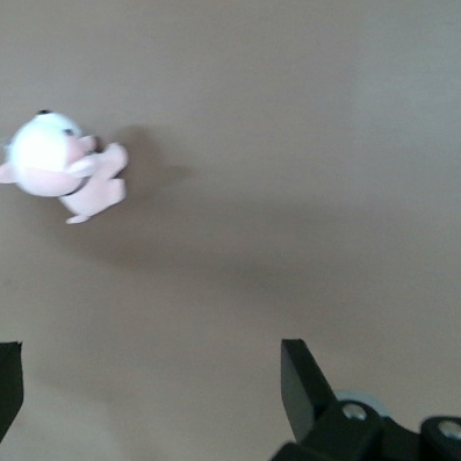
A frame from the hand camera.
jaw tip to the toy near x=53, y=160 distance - 447 mm
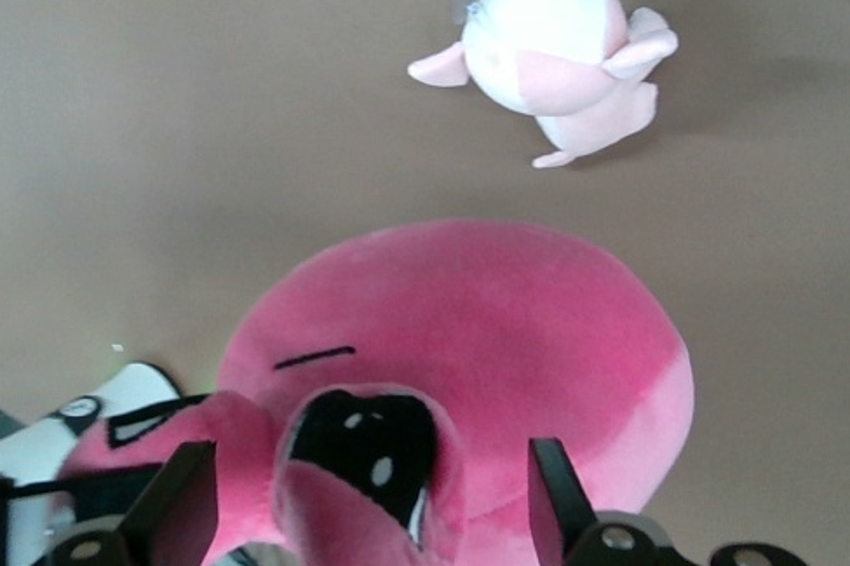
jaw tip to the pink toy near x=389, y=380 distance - 39 mm
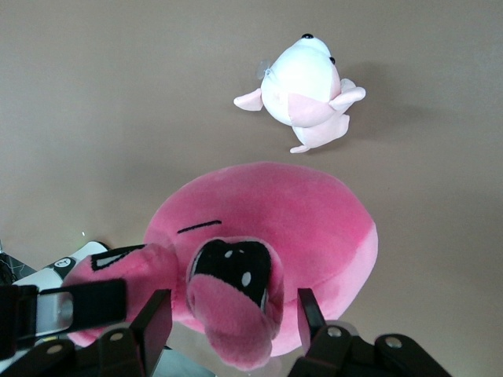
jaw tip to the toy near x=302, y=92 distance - 282 mm
